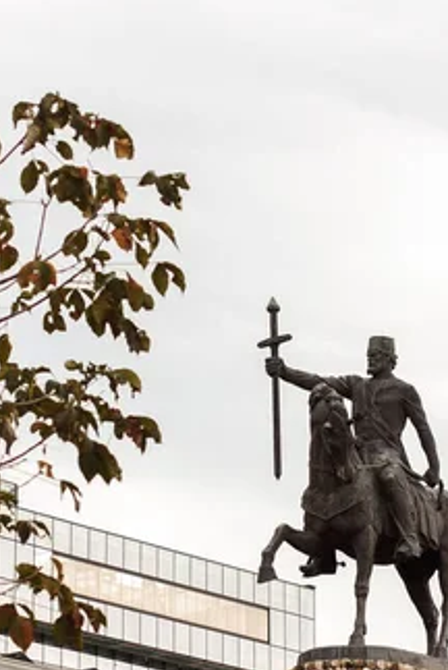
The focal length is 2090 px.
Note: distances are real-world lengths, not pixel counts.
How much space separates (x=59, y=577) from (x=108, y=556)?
59.5 metres

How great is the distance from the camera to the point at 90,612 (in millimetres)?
10272

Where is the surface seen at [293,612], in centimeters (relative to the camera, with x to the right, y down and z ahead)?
(253, 1010, 7571)

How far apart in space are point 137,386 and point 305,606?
66.6 meters

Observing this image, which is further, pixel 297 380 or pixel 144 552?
pixel 144 552

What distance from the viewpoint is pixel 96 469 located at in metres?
9.95

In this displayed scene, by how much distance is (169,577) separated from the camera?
7151cm

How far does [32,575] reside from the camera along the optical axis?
1013cm

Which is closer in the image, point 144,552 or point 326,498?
point 326,498

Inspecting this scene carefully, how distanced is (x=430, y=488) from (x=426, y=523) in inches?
26.2

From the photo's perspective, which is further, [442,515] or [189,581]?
[189,581]

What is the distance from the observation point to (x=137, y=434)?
10570mm

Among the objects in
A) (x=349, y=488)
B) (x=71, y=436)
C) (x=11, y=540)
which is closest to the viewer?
(x=71, y=436)

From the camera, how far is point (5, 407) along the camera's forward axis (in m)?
11.1

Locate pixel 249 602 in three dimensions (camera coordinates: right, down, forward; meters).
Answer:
(0.92, 9.55, 74.37)

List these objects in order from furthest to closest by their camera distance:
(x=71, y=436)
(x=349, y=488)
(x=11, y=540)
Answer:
(x=11, y=540) > (x=349, y=488) > (x=71, y=436)

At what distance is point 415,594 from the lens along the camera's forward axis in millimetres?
29089

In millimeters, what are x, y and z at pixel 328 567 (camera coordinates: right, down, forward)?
(1393, 3087, 27702)

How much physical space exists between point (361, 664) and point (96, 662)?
4155 centimetres

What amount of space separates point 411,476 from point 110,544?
141ft

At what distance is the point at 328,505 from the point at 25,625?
17.8 meters

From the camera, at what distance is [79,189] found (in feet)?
36.0

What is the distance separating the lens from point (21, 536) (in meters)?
11.1
